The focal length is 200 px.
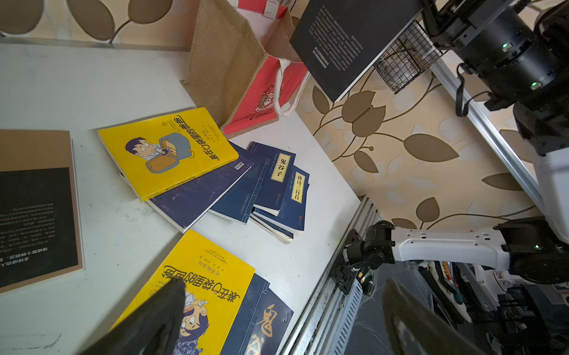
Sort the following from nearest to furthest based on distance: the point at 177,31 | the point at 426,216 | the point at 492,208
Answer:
the point at 177,31 → the point at 492,208 → the point at 426,216

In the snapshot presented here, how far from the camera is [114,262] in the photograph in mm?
295

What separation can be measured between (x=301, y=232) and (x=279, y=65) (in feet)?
1.146

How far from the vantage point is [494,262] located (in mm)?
384

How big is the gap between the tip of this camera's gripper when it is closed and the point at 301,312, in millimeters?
402

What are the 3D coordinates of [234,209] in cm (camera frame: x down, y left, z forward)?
(6.5, 10.3, 41.1)

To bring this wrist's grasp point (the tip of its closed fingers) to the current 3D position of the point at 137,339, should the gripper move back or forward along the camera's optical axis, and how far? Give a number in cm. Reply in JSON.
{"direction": "back", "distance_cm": 3.0}

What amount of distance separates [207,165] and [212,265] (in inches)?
7.20

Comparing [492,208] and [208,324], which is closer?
[208,324]

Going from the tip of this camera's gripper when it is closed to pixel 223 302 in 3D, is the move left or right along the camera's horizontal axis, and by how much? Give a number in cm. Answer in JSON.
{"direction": "left", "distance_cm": 9.8}

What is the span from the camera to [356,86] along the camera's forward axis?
2.291 feet

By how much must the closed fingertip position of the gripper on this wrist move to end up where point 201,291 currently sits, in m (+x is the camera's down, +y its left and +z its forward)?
(0.122, 0.131, 0.221)

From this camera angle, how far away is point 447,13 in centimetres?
25.1

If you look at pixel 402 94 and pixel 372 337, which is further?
pixel 402 94

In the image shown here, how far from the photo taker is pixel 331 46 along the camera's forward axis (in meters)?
0.345

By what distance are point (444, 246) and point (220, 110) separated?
59.2 cm

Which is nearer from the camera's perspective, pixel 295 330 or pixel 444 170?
pixel 295 330

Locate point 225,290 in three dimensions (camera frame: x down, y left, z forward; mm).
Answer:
(179, 97, 332)

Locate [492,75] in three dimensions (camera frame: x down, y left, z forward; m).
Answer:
(-0.127, -0.279, 0.264)

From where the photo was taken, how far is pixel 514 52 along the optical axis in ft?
0.799

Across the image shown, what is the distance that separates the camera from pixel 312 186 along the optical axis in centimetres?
63.7

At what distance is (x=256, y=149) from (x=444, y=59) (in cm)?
55.6

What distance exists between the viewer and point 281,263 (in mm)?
453

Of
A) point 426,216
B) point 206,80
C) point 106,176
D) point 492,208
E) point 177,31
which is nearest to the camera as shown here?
point 106,176

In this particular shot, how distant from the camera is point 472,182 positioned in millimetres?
607

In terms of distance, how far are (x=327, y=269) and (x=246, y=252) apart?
0.757 feet

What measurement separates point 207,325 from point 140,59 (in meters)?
0.565
